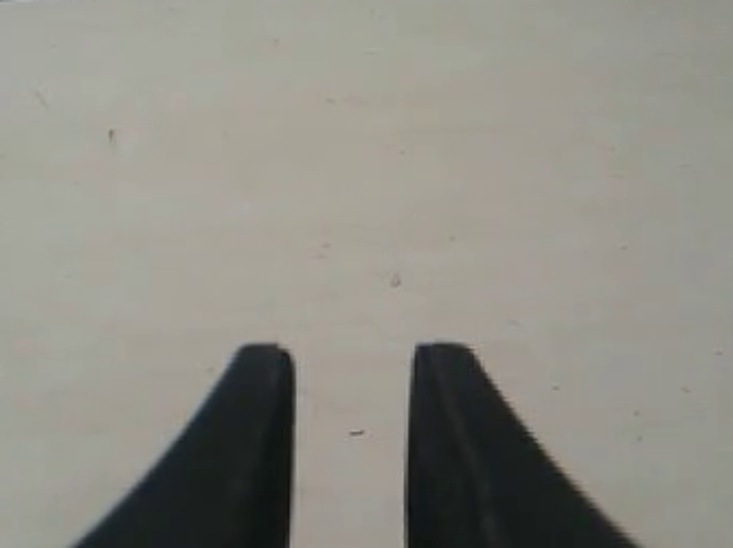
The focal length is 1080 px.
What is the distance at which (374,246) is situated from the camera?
0.448 meters

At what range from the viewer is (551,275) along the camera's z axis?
16.81 inches

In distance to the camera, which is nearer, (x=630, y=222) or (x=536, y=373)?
(x=536, y=373)

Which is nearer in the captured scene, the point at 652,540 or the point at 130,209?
the point at 652,540

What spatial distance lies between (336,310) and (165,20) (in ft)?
0.946

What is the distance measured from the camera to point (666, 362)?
0.386 m

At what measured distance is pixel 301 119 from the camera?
0.533 meters

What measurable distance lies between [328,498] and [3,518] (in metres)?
0.101

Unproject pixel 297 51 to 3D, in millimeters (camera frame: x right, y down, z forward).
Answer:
(-38, -123, 590)

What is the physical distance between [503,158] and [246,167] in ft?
0.390

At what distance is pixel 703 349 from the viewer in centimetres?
39.0

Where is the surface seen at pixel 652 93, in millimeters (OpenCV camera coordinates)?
(142, -89, 531)

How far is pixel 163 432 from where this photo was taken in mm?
375

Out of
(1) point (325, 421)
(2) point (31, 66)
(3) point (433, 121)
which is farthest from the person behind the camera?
(2) point (31, 66)

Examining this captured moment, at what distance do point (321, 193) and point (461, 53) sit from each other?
14.6cm

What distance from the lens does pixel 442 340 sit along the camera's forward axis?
40.1cm

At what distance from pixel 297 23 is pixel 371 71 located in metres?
0.076

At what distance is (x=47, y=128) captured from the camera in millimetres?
540

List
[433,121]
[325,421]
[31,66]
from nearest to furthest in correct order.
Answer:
1. [325,421]
2. [433,121]
3. [31,66]

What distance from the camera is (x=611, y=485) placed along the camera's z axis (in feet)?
1.140

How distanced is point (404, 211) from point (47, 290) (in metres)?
0.151

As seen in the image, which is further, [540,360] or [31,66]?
[31,66]

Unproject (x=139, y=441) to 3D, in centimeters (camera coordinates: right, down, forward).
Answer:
(-7.6, 5.5, 37.2)
